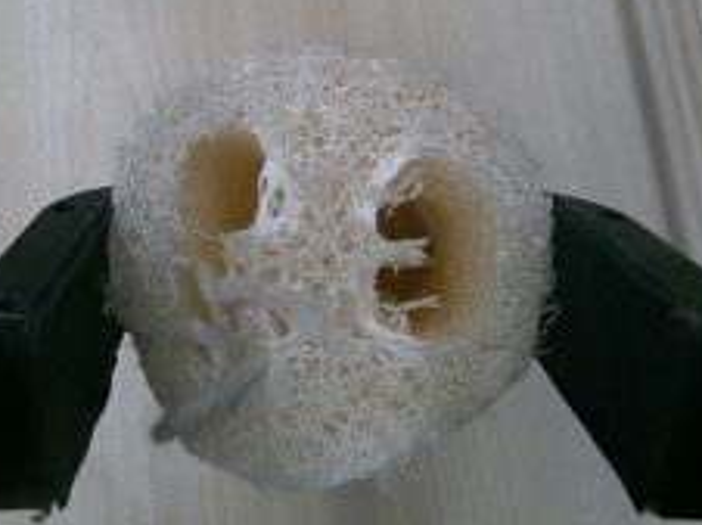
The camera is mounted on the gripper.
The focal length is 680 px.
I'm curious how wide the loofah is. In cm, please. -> 5.6 centimetres
